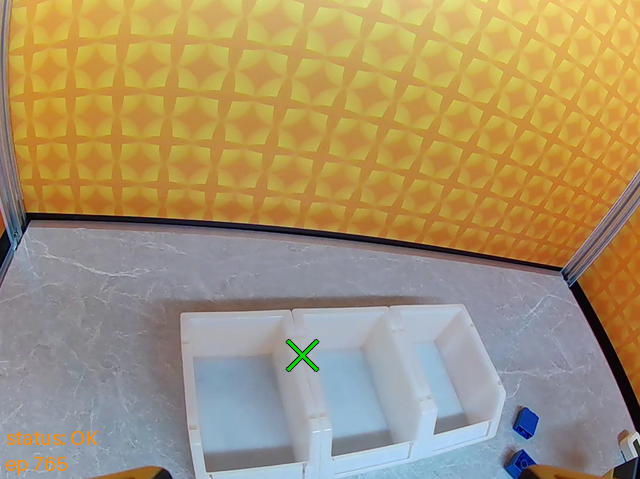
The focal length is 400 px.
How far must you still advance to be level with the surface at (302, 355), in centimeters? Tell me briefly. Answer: Around 26.5 cm to go.
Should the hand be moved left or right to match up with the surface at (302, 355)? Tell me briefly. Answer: Looks like left.
